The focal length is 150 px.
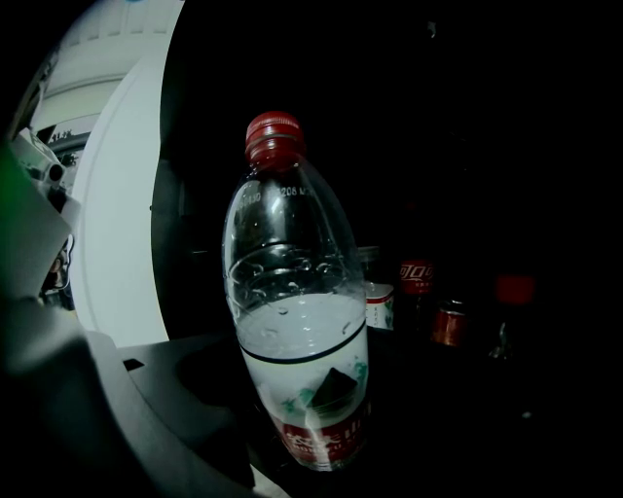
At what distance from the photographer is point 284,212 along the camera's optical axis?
0.237 feet

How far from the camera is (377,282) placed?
6.44 inches

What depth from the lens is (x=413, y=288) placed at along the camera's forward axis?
16.2cm

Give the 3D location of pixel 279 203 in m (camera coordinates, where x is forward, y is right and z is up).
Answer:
(0.074, -0.017, 0.024)

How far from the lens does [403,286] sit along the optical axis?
0.171 meters

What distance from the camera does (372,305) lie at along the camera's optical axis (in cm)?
15.3

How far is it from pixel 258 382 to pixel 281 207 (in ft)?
0.349

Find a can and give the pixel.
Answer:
[447,324]

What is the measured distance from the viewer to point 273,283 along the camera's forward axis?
2.71 inches

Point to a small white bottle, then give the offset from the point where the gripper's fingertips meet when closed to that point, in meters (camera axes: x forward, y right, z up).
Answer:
(379, 302), offset (0.046, 0.083, -0.007)

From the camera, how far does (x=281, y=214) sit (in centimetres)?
7.2

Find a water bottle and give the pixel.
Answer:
[298, 320]

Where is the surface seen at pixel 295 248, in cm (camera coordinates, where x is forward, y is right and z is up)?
(7.0, -0.8, 0.0)

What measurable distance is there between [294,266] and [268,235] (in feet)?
0.066

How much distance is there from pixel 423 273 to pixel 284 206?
180mm

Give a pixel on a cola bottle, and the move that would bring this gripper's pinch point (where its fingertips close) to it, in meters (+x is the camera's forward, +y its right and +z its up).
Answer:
(416, 287), offset (0.053, 0.138, 0.005)

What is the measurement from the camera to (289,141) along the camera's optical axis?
8.9 cm
